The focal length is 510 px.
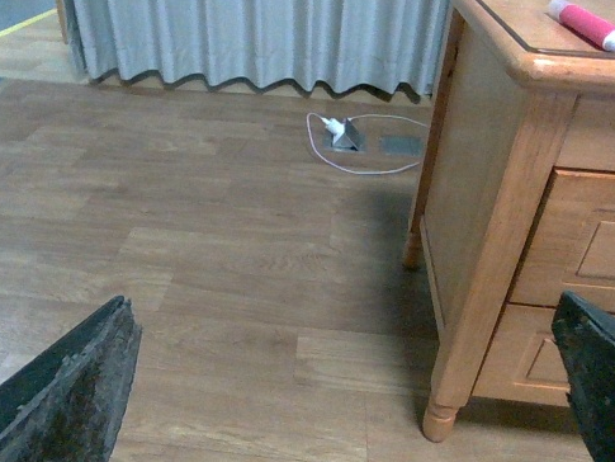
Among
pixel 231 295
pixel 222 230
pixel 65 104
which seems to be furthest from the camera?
pixel 65 104

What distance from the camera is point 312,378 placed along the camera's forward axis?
30.26 inches

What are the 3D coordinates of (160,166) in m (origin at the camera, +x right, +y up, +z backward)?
(-0.371, 0.162, -1.258)

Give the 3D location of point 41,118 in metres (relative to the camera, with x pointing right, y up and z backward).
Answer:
(-0.789, 0.332, -1.452)

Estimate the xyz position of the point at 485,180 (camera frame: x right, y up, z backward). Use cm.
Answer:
(17.5, 5.0, -50.5)

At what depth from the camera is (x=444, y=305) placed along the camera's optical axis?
659 mm

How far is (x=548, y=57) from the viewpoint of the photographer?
36.9cm

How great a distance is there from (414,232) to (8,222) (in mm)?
831

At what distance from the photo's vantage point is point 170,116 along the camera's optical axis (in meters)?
1.517

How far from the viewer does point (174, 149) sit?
1347mm

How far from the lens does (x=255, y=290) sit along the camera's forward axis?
923 millimetres

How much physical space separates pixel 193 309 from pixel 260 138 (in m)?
0.678

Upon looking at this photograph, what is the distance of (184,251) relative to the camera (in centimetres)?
99.7

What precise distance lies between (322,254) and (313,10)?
2.964 feet

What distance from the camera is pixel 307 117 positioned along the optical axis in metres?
1.569

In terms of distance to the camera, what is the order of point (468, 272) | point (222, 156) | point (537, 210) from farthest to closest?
point (222, 156) → point (468, 272) → point (537, 210)

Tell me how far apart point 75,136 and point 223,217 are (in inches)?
22.88

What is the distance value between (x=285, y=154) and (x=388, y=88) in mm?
556

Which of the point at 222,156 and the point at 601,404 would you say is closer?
the point at 601,404

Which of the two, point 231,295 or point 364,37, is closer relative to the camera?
point 231,295

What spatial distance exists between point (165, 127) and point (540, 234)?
1202mm

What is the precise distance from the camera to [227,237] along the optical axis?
3.419 feet
